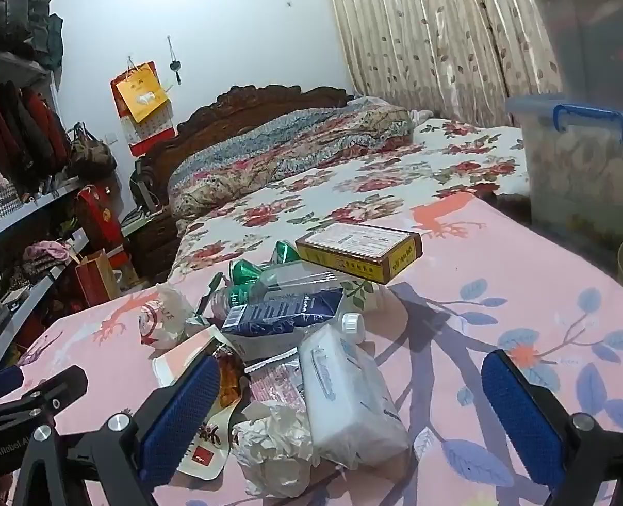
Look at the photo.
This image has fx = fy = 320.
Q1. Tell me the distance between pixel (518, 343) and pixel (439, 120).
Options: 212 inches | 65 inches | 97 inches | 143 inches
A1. 65 inches

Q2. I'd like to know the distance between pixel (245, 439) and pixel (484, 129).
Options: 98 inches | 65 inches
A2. 65 inches

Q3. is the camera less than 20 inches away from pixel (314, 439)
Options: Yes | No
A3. Yes

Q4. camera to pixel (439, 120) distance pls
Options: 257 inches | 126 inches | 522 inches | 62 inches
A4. 62 inches

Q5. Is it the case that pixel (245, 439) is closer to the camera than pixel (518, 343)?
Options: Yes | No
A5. Yes

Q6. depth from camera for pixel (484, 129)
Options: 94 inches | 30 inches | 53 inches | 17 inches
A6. 53 inches

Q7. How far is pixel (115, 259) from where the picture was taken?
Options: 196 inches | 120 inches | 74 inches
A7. 74 inches

